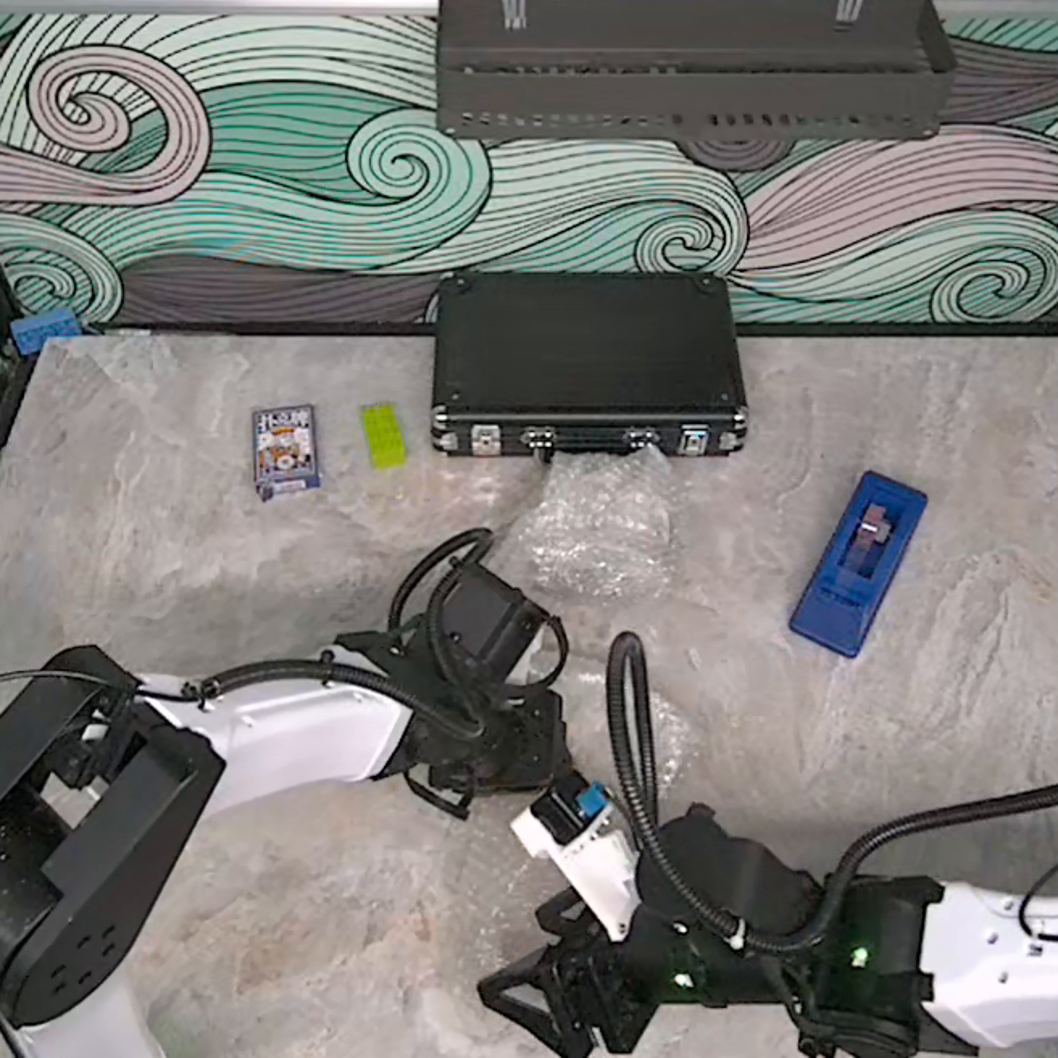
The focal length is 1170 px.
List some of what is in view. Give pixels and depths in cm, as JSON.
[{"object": "blue toy brick", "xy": [31, 333], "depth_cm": 124.6}, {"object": "blue playing cards box", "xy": [284, 441], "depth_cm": 112.0}, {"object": "green toy brick", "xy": [386, 433], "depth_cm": 113.9}, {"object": "black hard case", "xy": [549, 363], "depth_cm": 114.6}, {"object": "blue tape dispenser", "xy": [871, 541], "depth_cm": 99.8}]
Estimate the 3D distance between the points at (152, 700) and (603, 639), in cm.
55.2
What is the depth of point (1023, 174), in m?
1.140
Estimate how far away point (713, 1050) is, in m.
0.797
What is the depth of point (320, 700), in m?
0.604
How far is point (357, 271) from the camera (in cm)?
122.1
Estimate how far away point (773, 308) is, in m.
1.269
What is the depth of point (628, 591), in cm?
96.9
